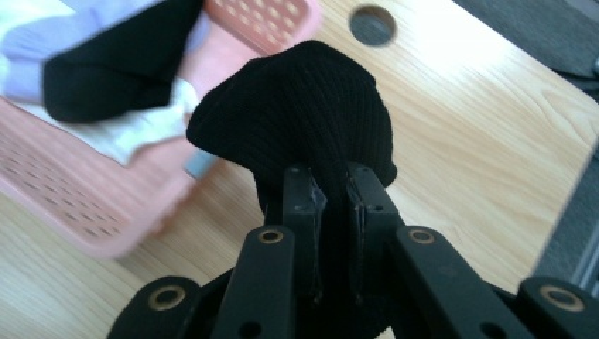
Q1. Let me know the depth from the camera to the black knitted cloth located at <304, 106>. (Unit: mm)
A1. Close to 108 mm.

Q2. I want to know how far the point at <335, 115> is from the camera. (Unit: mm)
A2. Approximately 110 mm.

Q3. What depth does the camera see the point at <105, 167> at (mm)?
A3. The camera is 250 mm from the point at <105, 167>.

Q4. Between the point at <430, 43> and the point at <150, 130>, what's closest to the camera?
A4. The point at <150, 130> sits closer.

